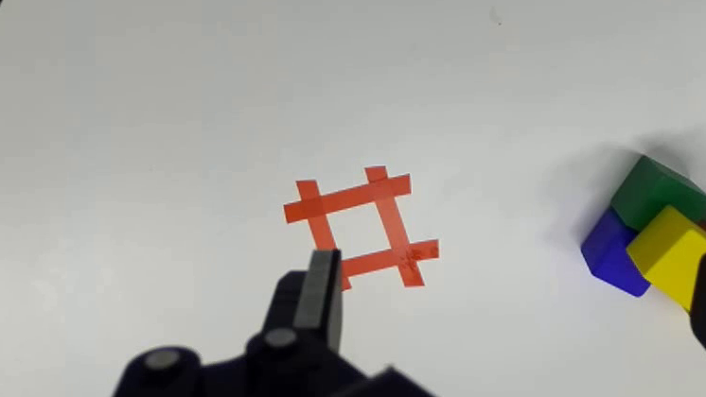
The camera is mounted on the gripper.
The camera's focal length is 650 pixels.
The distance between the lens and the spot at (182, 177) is 595 mm.
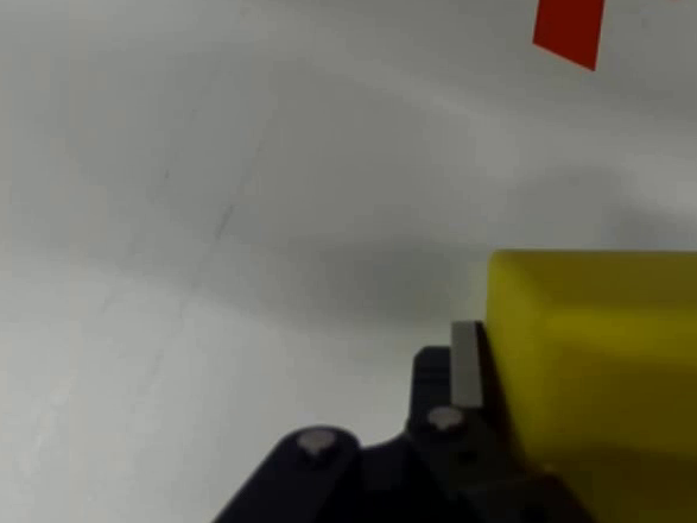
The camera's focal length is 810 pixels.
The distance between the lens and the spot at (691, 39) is 217 mm.
